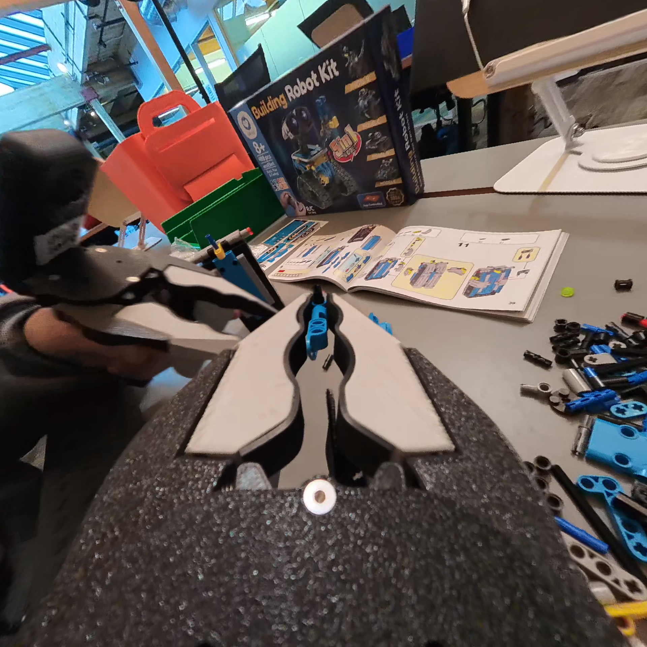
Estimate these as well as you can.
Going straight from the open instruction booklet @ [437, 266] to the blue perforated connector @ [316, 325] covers 22 cm.
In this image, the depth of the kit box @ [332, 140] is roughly 43 cm.
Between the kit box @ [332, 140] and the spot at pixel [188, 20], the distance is 695 cm.
